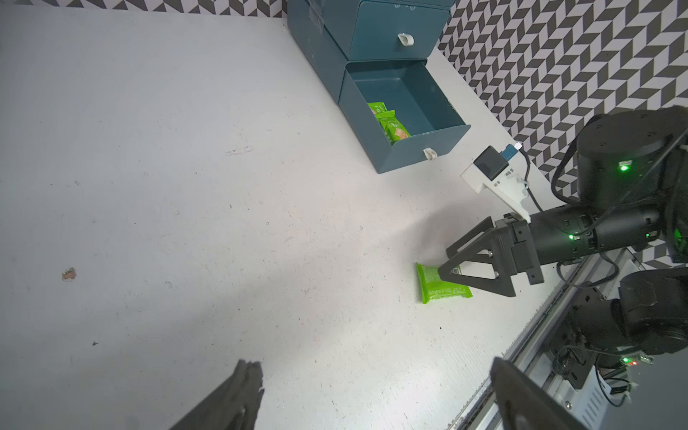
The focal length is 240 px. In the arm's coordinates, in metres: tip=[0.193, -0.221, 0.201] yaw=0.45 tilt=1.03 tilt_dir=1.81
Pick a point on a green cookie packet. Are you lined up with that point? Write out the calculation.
Green cookie packet: pixel (395, 130)
Where the gripper would land if lowered straight down: (304, 374)
Offset right in the picture ≈ 0.117 m
Offset up in the picture ≈ 0.361 m
Picture right, in the arm's axes = (cos(yaw), sin(yaw)) = (cos(0.45), sin(0.45)) = (0.900, 0.435)
Picture up, in the arm's axes = (-sin(yaw), cos(yaw)) = (-0.435, 0.900)
Move = offset right × picture right + offset up × picture up = 0.117 × (0.900, 0.435) + 0.361 × (-0.435, 0.900) = (-0.052, 0.376) m
Goal = tip + move = (0.193, -0.221) + (-0.052, 0.376) = (0.141, 0.155) m
Distance to move = √((-0.052)² + 0.376²) = 0.380 m
Lined up (within 0.02 m)? 0.380 ≥ 0.02, so no
